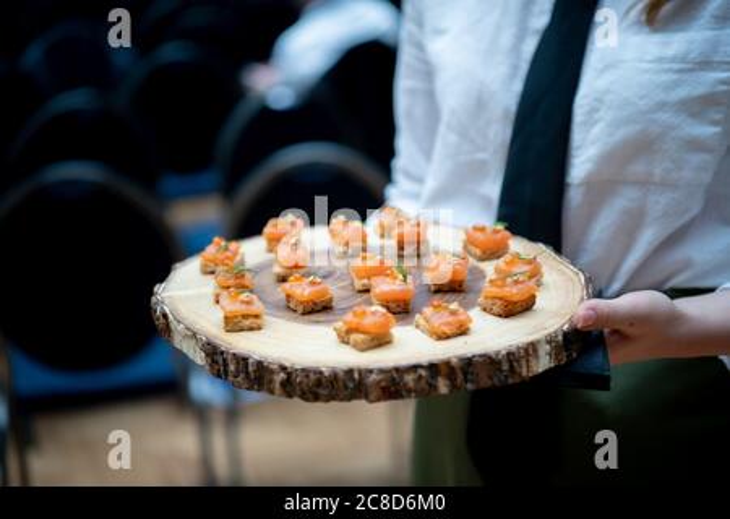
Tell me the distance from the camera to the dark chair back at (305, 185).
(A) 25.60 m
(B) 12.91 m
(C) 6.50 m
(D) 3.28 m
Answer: D
